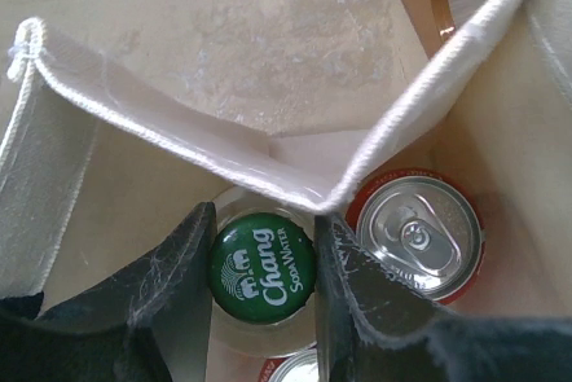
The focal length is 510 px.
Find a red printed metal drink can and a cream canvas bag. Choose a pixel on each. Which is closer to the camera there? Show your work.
Red printed metal drink can: pixel (409, 215), depth ~ 22.3 cm
Cream canvas bag: pixel (555, 118), depth ~ 12.0 cm
Comparison: 12.0 < 22.3
Closer: cream canvas bag
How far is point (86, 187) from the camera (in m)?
0.118
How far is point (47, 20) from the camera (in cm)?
39.7
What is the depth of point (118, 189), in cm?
13.1
